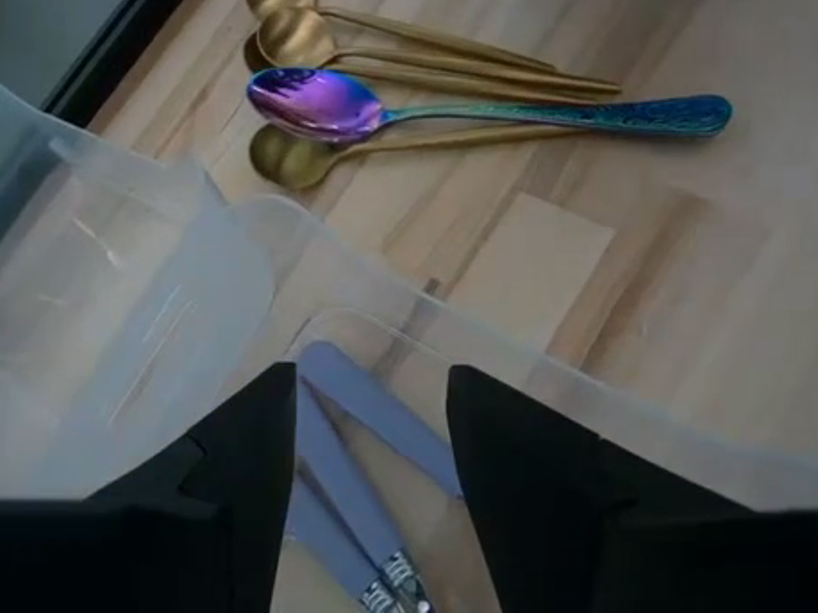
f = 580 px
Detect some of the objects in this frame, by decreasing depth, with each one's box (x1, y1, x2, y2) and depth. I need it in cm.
gold spoon: [257, 7, 620, 95], 29.6 cm
gold spoon: [250, 123, 584, 189], 27.5 cm
gold spoon: [243, 34, 593, 105], 27.3 cm
iridescent purple spoon: [246, 68, 732, 143], 27.1 cm
purple handled utensil: [296, 341, 463, 499], 24.5 cm
purple handled utensil: [296, 379, 434, 613], 21.6 cm
purple handled utensil: [286, 477, 404, 613], 21.6 cm

